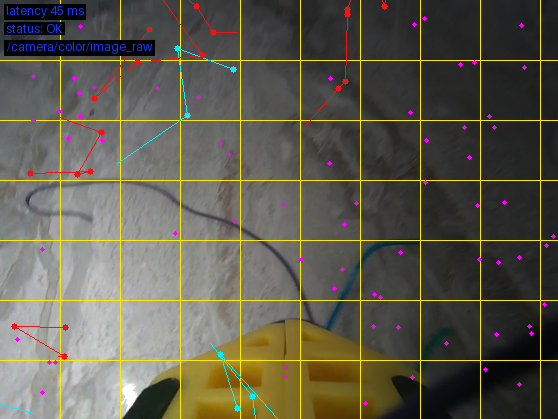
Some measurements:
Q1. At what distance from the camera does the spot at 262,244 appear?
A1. The depth of the spot at 262,244 is 20.3 cm.

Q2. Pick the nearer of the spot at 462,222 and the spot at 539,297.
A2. Measured from the camera, the closer of the spot at 462,222 and the spot at 539,297 is the spot at 539,297.

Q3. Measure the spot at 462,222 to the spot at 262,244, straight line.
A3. The real-world distance between the spot at 462,222 and the spot at 262,244 is approximately 11.6 cm.

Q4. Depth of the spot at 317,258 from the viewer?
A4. The z-distance from the camera to the spot at 317,258 is 19.3 cm.

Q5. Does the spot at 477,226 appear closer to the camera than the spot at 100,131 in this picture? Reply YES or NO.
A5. YES.

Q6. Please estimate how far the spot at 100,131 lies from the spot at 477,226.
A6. Between the spot at 100,131 and the spot at 477,226, the distance is 28.7 cm.

